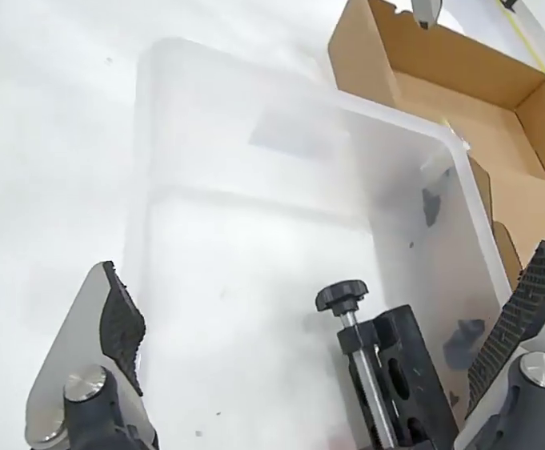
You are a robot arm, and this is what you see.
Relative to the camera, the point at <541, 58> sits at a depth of 258.6 cm.
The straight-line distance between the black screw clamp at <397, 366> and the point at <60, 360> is 15.5 cm.
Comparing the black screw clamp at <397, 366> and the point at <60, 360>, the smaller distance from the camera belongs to the point at <60, 360>.
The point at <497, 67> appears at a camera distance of 47.1 cm.
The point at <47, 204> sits 24.0 cm from the camera.
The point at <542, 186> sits 31.0 cm from the camera.
